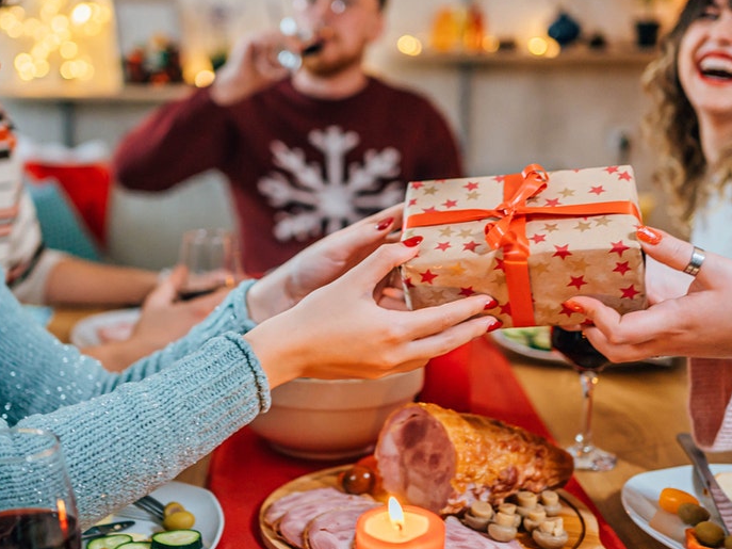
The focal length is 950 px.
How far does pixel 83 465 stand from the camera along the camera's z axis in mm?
946

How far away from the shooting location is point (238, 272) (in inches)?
69.4

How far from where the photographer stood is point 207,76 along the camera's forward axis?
186 inches

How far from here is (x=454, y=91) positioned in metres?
4.90

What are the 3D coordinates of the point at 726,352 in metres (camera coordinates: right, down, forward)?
(0.42, 0.09, 1.16)

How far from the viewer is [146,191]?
3.28m

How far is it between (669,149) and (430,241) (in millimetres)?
1341

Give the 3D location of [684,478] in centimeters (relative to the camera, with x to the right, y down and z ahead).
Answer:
(42, 27, 132)

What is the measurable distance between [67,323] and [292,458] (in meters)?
0.89

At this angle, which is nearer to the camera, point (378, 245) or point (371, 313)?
point (371, 313)

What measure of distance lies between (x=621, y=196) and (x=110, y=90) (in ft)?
13.5

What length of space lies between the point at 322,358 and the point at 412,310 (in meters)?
0.11

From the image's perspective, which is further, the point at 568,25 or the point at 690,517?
the point at 568,25

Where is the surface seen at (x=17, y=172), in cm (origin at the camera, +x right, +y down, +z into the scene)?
(-82, -24, 216)

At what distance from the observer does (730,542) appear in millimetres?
1121

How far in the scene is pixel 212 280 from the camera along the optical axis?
173 centimetres

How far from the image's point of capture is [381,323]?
1041 millimetres

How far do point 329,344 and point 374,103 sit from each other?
7.45 feet

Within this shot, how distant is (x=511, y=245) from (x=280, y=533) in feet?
1.41

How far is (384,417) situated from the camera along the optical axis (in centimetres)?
134

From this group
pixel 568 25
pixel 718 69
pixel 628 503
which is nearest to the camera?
pixel 628 503

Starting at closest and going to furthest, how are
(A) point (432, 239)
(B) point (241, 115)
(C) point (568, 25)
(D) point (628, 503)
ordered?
1. (A) point (432, 239)
2. (D) point (628, 503)
3. (B) point (241, 115)
4. (C) point (568, 25)
